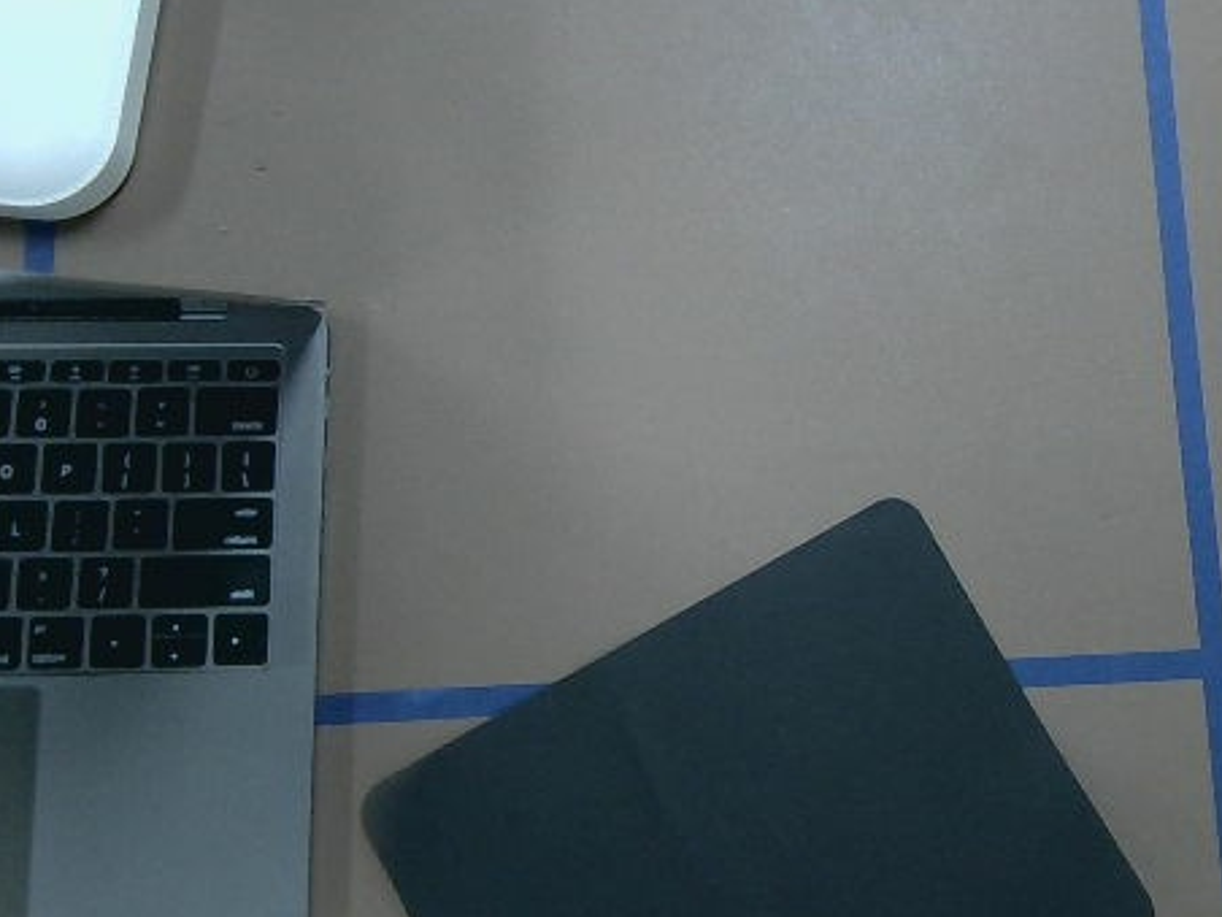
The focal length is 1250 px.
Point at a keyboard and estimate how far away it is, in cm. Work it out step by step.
Position in the image: (77, 499)
Edge pixels: (81, 353), (81, 672)
Apparent size = 672 - 353 = 319 px
Physical size: about 10.3 cm
Depth = focal length * physical size / apparent size = 1250 * 10.3 / 319 = 40.4 cm
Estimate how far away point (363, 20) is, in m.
0.438
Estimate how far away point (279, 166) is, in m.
0.428
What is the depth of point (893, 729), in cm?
41.2
